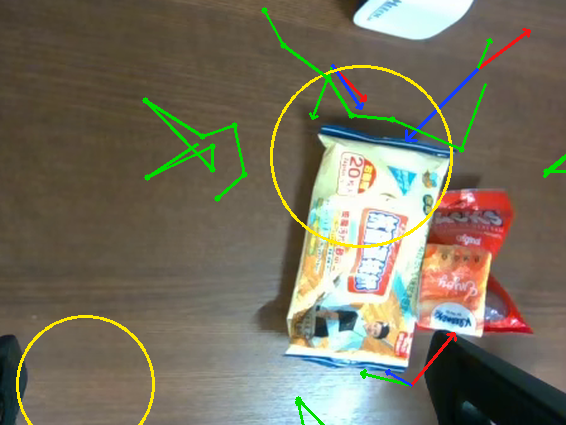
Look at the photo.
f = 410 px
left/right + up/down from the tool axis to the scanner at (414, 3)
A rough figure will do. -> right 16 centimetres; up 8 centimetres
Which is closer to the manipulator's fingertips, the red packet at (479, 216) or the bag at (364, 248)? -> the bag
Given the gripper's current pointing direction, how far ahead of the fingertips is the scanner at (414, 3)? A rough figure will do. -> 32 centimetres
